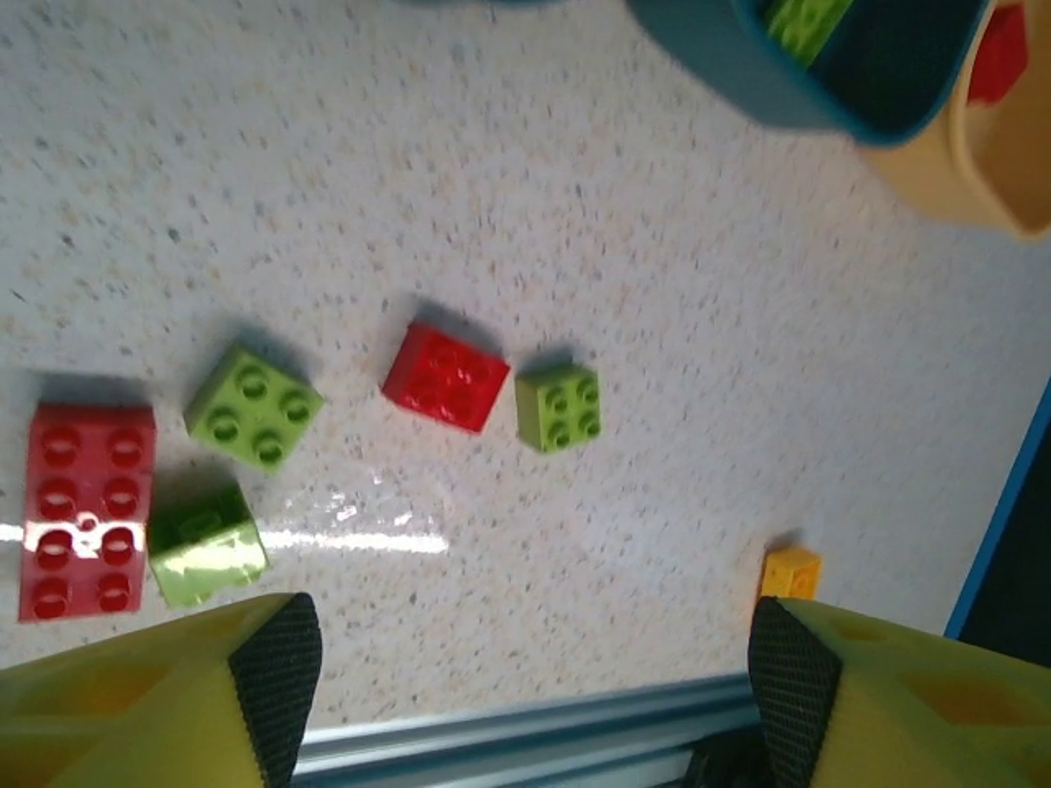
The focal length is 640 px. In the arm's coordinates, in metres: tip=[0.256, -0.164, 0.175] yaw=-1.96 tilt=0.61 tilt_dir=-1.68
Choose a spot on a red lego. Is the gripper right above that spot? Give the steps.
Red lego: at (444, 378)
Going straight down, the gripper lands at: (290, 382)
Gap right in the picture: about 0.056 m
Gap up in the picture: about -0.007 m
Picture right, in the arm's axes = (cos(yaw), sin(yaw)) = (cos(-1.96), sin(-1.96)) = (-0.379, -0.925)
Picture up, in the arm's axes = (-sin(yaw), cos(yaw)) = (0.925, -0.379)
Move = gap right * picture right + gap up * picture up = 0.056 * (-0.379, -0.925) + (-0.007) * (0.925, -0.379) = (-0.028, -0.049) m
Goal = tip + move = (0.256, -0.164) + (-0.028, -0.049) = (0.228, -0.213) m
Distance to move = sqrt((-0.028)^2 + (-0.049)^2) = 0.056 m
Lined up (within 0.02 m)? 0.056 >= 0.02, so no
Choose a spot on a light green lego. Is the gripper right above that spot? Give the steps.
Light green lego: at (250, 411)
Going straight down, the gripper lands at: (290, 382)
Gap right in the picture: about -0.013 m
Gap up in the picture: about -0.007 m
Picture right, in the arm's axes = (cos(yaw), sin(yaw)) = (cos(-1.96), sin(-1.96)) = (-0.379, -0.925)
Picture up, in the arm's axes = (-sin(yaw), cos(yaw)) = (0.925, -0.379)
Move = gap right * picture right + gap up * picture up = -0.013 * (-0.379, -0.925) + (-0.007) * (0.925, -0.379) = (-0.002, 0.015) m
Goal = tip + move = (0.256, -0.164) + (-0.002, 0.015) = (0.254, -0.149) m
Distance to move = sqrt((-0.002)^2 + 0.015^2) = 0.015 m
Lined up (within 0.02 m)? 0.015 < 0.02, so yes
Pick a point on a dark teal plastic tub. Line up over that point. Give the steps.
Dark teal plastic tub: at (884, 73)
Going straight down, the gripper lands at: (290, 382)
Gap right in the picture: about 0.271 m
Gap up in the picture: about 0.112 m
Picture right, in the arm's axes = (cos(yaw), sin(yaw)) = (cos(-1.96), sin(-1.96)) = (-0.379, -0.925)
Picture up, in the arm's axes = (-sin(yaw), cos(yaw)) = (0.925, -0.379)
Move = gap right * picture right + gap up * picture up = 0.271 * (-0.379, -0.925) + 0.112 * (0.925, -0.379) = (0.001, -0.293) m
Goal = tip + move = (0.256, -0.164) + (0.001, -0.293) = (0.257, -0.457) m
Distance to move = sqrt(0.001^2 + (-0.293)^2) = 0.293 m
Lined up before moving (within 0.02 m)? 0.293 >= 0.02, so no
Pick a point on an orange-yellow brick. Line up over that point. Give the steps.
Orange-yellow brick: at (790, 567)
Going straight down, the gripper lands at: (290, 382)
Gap right in the picture: about 0.289 m
Gap up in the picture: about -0.170 m
Picture right, in the arm's axes = (cos(yaw), sin(yaw)) = (cos(-1.96), sin(-1.96)) = (-0.379, -0.925)
Picture up, in the arm's axes = (-sin(yaw), cos(yaw)) = (0.925, -0.379)
Move = gap right * picture right + gap up * picture up = 0.289 * (-0.379, -0.925) + (-0.170) * (0.925, -0.379) = (-0.267, -0.203) m
Goal = tip + move = (0.256, -0.164) + (-0.267, -0.203) = (-0.011, -0.367) m
Distance to move = sqrt((-0.267)^2 + (-0.203)^2) = 0.335 m
Lined up before moving (within 0.02 m)? 0.335 >= 0.02, so no
